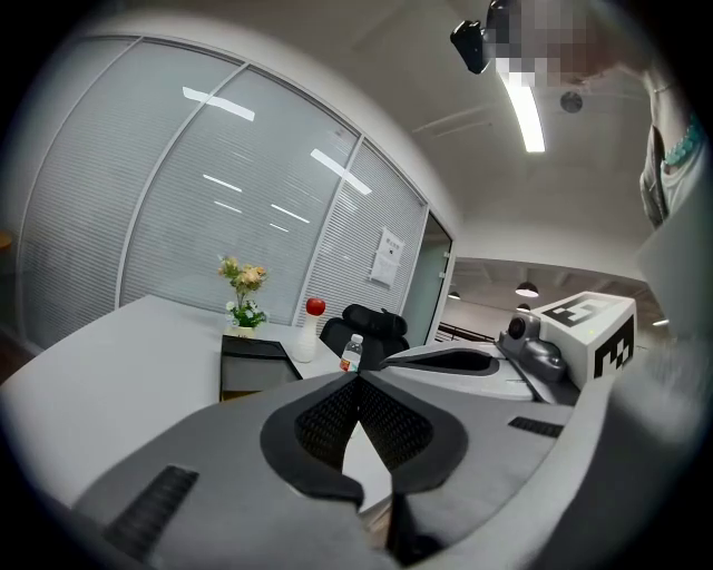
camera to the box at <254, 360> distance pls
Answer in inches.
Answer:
approximately 16.7in
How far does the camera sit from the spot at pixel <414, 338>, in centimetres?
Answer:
approximately 244.9cm
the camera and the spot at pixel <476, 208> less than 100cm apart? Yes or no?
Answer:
no
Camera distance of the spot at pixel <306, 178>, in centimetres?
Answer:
approximately 101.6cm
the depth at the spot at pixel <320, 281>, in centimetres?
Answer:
approximately 120.2cm
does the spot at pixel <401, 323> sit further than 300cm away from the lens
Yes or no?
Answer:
no
